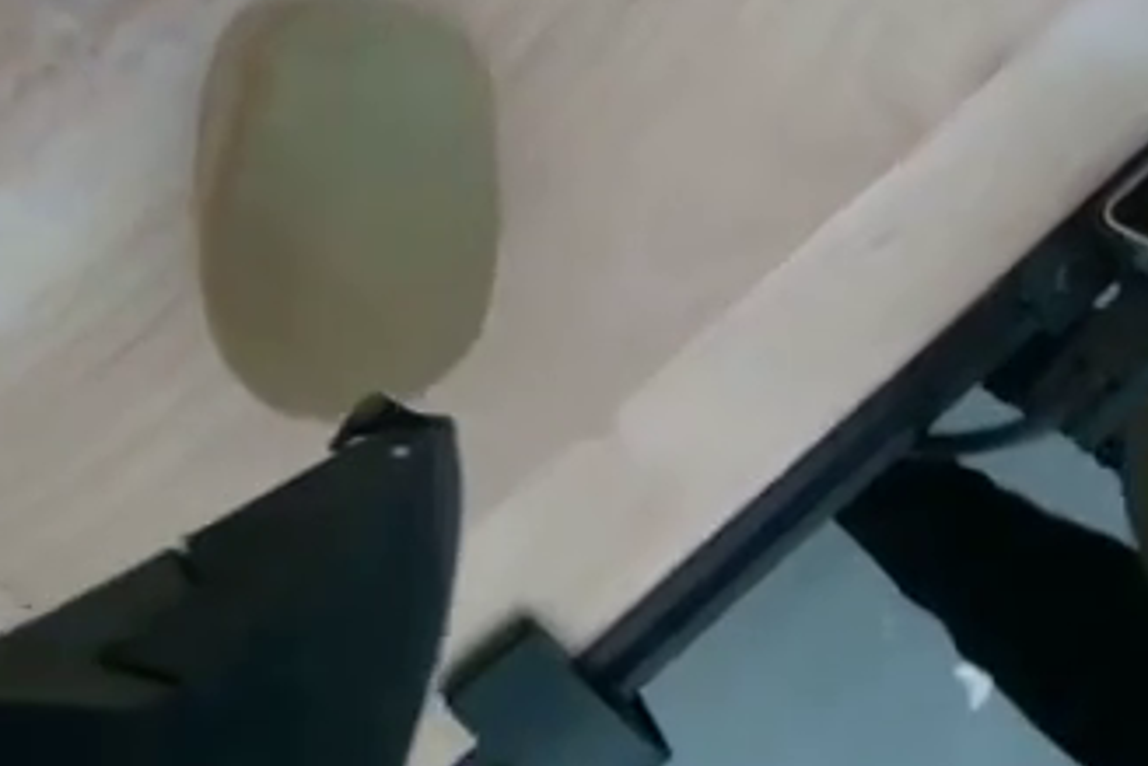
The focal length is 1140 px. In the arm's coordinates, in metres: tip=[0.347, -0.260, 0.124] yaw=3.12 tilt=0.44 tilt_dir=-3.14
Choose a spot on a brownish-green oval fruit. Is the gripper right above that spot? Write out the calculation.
Brownish-green oval fruit: pixel (344, 162)
Spot straight below the gripper: (461, 146)
Offset right in the picture ≈ -0.027 m
Offset up in the picture ≈ 0.010 m
Picture right, in the arm's axes = (cos(yaw), sin(yaw)) = (cos(3.12), sin(3.12)) = (-1.000, 0.022)
Picture up, in the arm's axes = (-sin(yaw), cos(yaw)) = (-0.022, -1.000)
Move = offset right · picture right + offset up · picture up = -0.027 · (-1.000, 0.022) + 0.010 · (-0.022, -1.000) = (0.027, -0.011) m
Goal = tip + move = (0.347, -0.260) + (0.027, -0.011) = (0.374, -0.271) m
Length of the move = √(0.027² + (-0.011)²) = 0.029 m
Lined up (within 0.02 m)? 0.029 ≥ 0.02, so no
